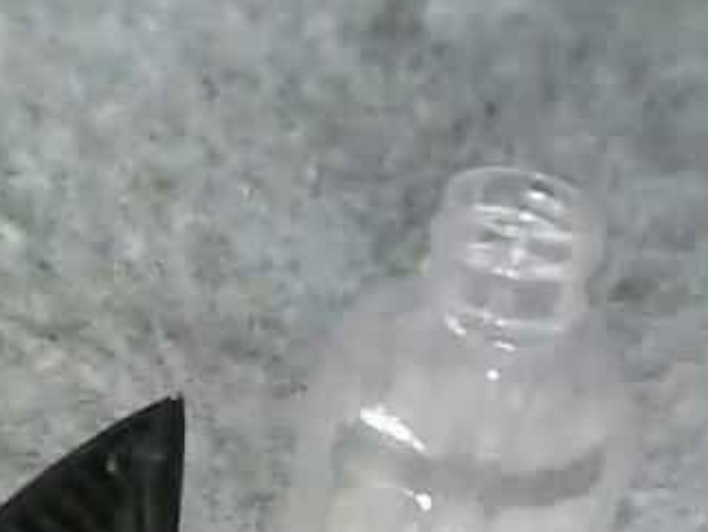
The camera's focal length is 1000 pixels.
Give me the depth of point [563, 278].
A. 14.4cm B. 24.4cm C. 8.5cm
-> A
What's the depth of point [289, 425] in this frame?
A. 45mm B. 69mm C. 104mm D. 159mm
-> D
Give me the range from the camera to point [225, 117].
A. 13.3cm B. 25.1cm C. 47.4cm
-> A
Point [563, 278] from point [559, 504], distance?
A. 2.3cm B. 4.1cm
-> B
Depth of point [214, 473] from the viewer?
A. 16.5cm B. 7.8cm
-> A
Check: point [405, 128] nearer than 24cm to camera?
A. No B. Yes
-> B
